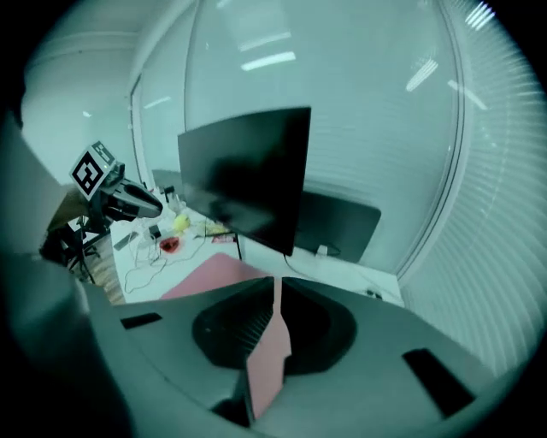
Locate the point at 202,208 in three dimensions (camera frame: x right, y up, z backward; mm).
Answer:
(-335, 41, -539)

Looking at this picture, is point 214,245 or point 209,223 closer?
point 214,245

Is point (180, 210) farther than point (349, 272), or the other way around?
point (180, 210)

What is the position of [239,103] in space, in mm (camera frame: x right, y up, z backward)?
(-152, 474, -428)

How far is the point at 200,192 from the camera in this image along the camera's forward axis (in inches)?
19.76

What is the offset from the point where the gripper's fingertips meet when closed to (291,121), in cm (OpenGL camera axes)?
(4.0, 25.3, -12.8)

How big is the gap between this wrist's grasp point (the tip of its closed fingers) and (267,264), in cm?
39.3

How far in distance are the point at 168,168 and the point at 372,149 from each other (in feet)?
4.516

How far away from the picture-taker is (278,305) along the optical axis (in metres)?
0.344

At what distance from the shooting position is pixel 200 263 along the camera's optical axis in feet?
1.488

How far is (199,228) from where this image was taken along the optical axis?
62.0 cm

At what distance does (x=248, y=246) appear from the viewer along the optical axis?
1.820ft

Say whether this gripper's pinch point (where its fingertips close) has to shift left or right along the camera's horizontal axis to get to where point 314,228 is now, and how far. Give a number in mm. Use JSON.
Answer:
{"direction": "right", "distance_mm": 152}

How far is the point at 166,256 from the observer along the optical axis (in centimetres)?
45.9

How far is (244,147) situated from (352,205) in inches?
14.17

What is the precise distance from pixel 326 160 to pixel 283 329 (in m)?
0.529

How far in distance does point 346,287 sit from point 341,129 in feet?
1.709

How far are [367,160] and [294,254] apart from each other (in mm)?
436

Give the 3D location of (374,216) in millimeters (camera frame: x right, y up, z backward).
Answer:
(311, 4, -350)

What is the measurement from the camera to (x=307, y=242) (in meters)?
0.516

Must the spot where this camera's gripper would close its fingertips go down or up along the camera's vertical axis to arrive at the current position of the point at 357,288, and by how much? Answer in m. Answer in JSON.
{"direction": "down", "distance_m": 0.198}

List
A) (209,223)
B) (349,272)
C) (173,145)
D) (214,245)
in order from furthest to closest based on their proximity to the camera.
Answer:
(173,145), (209,223), (214,245), (349,272)

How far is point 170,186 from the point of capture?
2.126ft

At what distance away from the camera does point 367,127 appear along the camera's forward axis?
11.47 inches

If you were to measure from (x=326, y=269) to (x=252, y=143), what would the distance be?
48.9cm

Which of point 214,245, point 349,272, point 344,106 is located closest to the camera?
point 344,106

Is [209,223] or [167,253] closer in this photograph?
[167,253]
